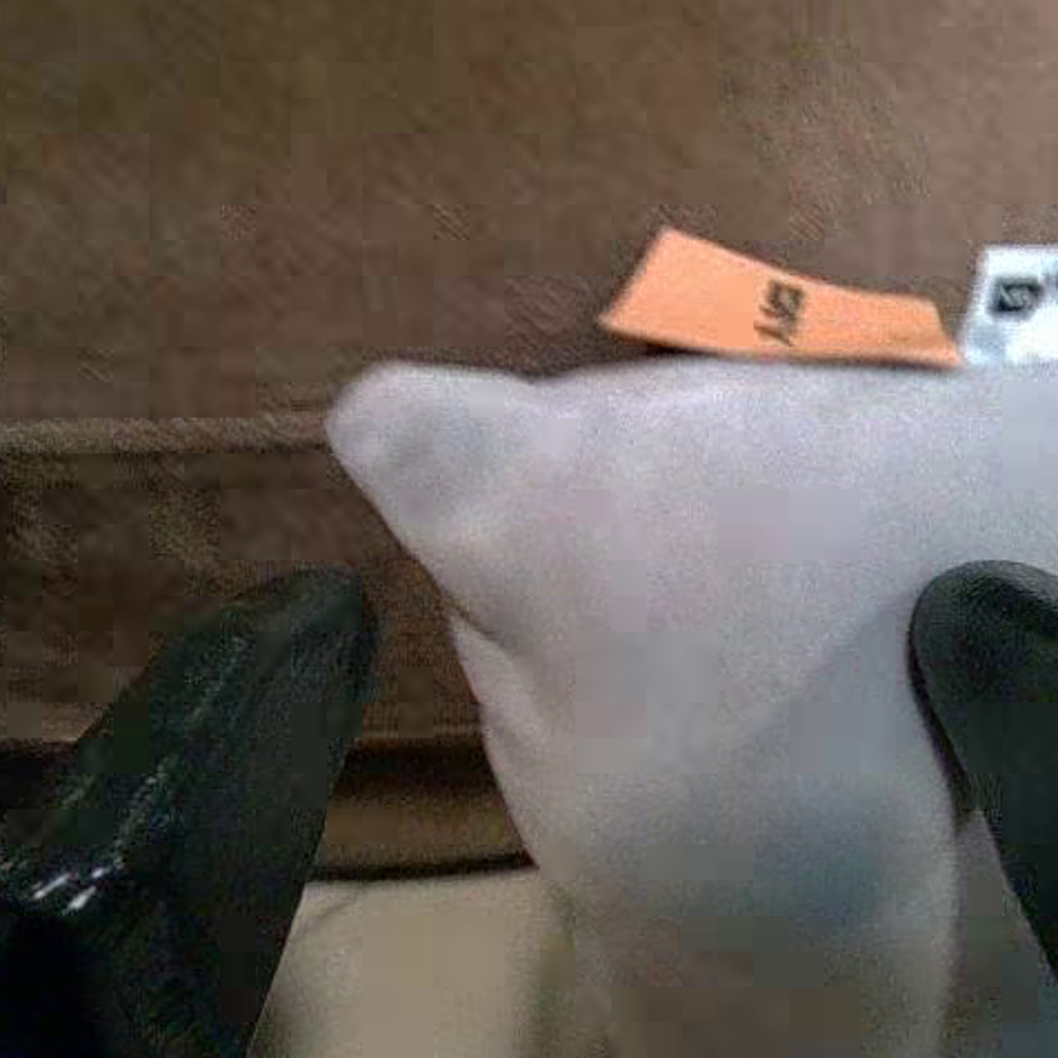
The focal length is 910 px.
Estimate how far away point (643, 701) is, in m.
0.11
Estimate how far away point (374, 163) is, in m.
0.15
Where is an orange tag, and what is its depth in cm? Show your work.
Position in the image: (701, 296)
Endpoints: (632, 279), (956, 347)
Apparent span = sqrt((956 - 632)^2 + (347 - 279)^2) = 331 px
Actual span: about 5.4 cm
Distance from the camera = focal length * actual span / apparent span = 910 * 5.4 / 331 = 14.8 cm
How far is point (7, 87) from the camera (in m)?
0.15
